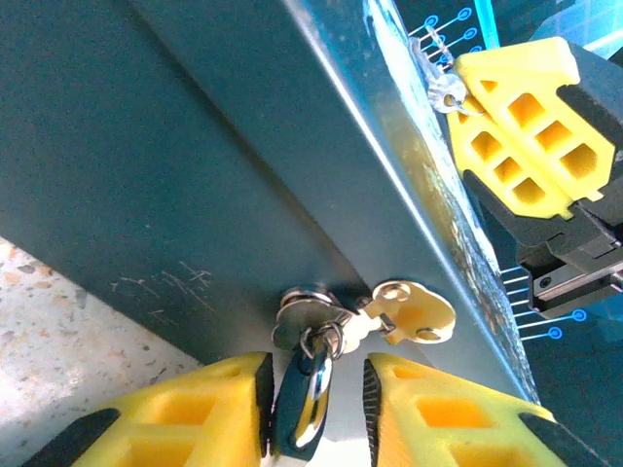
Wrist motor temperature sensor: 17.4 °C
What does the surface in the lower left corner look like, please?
Pale and speckled, like terrazzo

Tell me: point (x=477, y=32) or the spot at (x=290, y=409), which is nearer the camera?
I'd say the spot at (x=290, y=409).

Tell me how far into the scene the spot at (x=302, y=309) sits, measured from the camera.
Close to 7.8 centimetres.

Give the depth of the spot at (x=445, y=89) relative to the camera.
Estimated at 13.5 centimetres.

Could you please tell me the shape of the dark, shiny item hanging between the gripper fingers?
It is elongated with rounded sides.

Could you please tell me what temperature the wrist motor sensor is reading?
The wrist motor temperature sensor reads 17.4 °C.

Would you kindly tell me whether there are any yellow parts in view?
Yes, there are.

